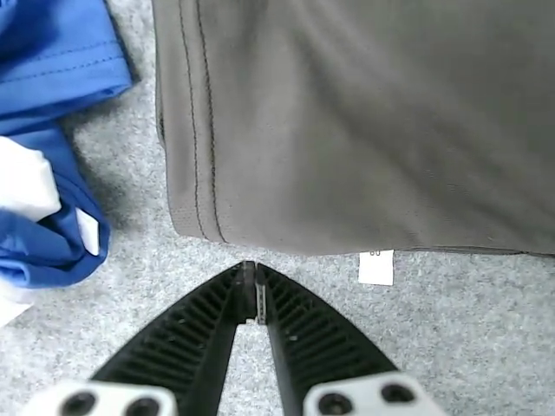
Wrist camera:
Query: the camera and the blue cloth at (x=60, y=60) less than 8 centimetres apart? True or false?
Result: false
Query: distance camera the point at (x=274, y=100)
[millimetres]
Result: 159 millimetres
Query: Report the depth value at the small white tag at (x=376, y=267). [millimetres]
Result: 182 millimetres
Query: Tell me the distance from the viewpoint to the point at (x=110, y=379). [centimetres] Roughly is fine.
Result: 8 centimetres
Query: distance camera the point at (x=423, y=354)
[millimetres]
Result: 197 millimetres
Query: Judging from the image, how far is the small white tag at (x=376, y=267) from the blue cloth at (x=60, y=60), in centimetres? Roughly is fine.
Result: 15 centimetres
